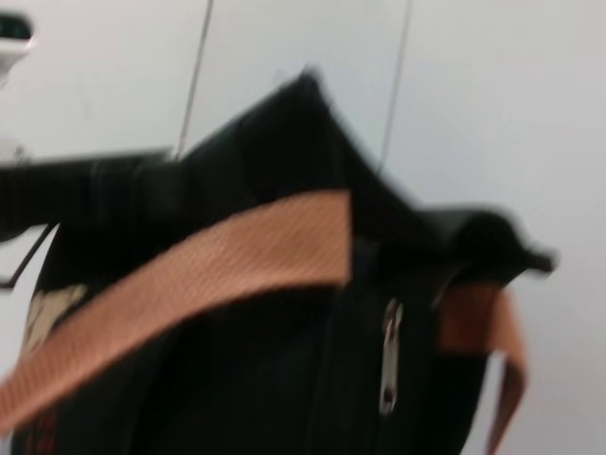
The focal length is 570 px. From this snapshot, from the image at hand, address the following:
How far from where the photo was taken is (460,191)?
1.838 ft

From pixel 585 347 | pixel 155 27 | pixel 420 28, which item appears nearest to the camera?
pixel 585 347

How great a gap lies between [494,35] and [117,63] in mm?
539

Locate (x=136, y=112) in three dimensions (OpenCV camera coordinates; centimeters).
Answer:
(-26.0, -17.5, 86.8)

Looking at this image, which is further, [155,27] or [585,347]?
[155,27]

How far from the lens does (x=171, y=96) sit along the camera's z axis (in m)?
0.905

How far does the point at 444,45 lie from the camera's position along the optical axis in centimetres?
61.2

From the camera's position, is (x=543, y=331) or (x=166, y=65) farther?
(x=166, y=65)

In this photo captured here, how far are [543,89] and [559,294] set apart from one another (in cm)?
18.7

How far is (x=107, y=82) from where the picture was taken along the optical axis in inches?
32.88

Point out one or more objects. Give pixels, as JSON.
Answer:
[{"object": "strap", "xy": [189, 275]}]

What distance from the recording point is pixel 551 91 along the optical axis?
52.3 cm

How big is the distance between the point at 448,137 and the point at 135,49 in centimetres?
51.7

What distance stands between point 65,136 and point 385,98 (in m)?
0.449

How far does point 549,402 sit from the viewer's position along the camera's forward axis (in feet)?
1.551

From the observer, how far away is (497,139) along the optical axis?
548mm

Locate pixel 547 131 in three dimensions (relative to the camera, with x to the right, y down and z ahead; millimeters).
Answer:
(213, -87, 517)

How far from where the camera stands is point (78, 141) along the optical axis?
81.2cm
